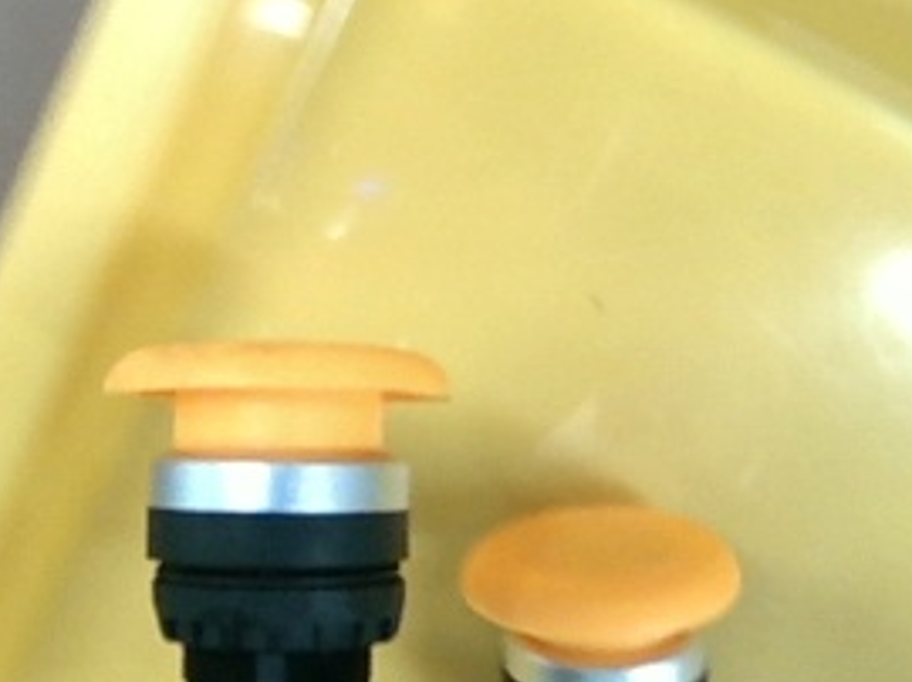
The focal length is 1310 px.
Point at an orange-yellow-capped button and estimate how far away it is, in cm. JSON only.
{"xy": [602, 585], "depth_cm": 17.6}
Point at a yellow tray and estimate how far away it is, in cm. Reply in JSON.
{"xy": [819, 204], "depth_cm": 19.3}
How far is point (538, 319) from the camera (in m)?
0.197
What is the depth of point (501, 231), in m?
0.194
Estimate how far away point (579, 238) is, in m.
0.194
